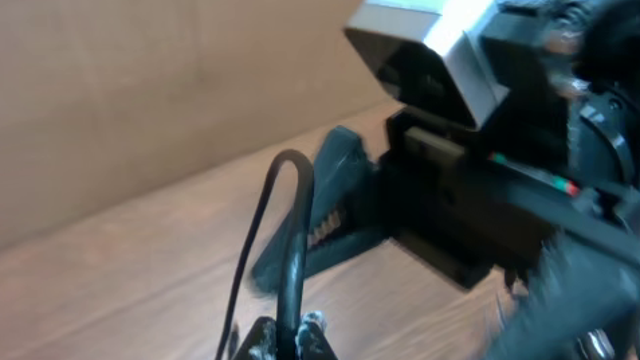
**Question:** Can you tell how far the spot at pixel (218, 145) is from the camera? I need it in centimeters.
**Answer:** about 70.5 cm

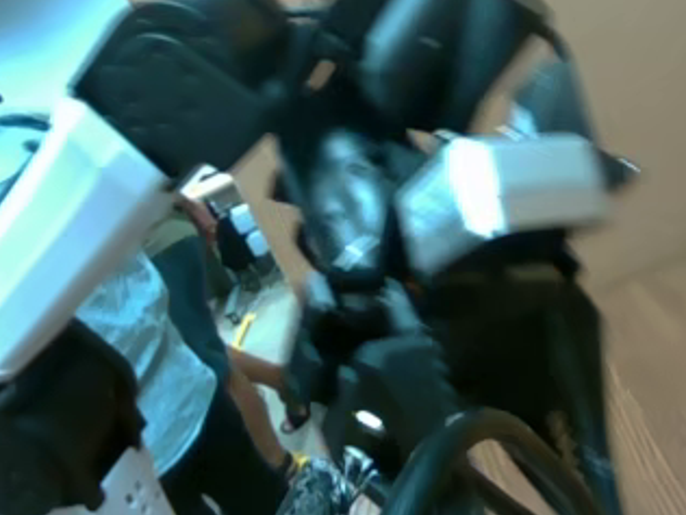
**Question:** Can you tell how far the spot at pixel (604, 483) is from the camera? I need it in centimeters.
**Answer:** about 20.8 cm

